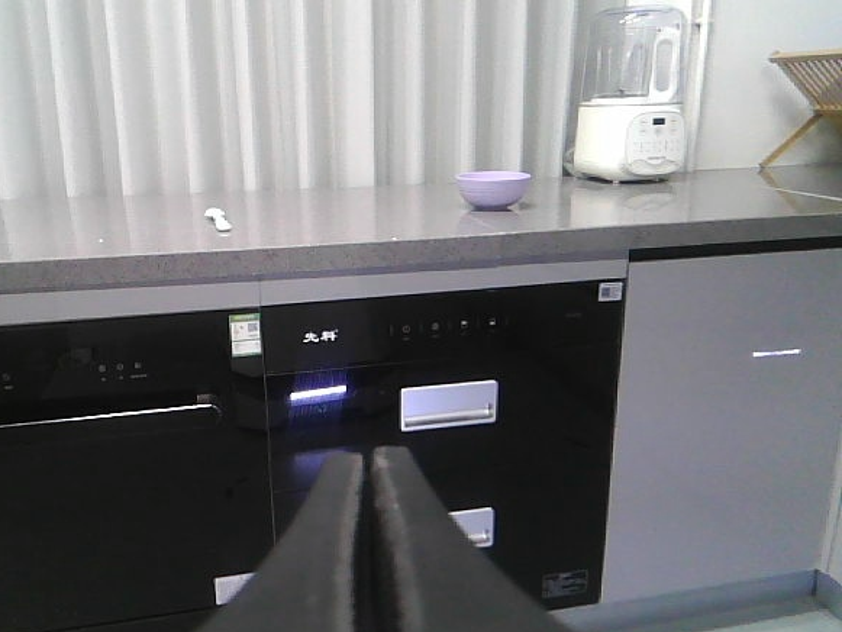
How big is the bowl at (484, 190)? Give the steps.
Actual span ~ 11.7 cm
Edges: (460, 190), (525, 190)
Span in the image = 525 - 460 = 65 px
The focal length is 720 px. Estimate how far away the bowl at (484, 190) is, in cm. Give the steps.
Depth = focal length * actual span / span in the image = 720 * 11.7 / 65 = 129.6 cm
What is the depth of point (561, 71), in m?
1.66
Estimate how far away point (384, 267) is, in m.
1.07
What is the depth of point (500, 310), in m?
1.13
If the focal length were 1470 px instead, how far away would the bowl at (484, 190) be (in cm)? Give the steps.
Depth = focal length * actual span / span in the image = 1470 * 11.7 / 65 = 264.6 cm
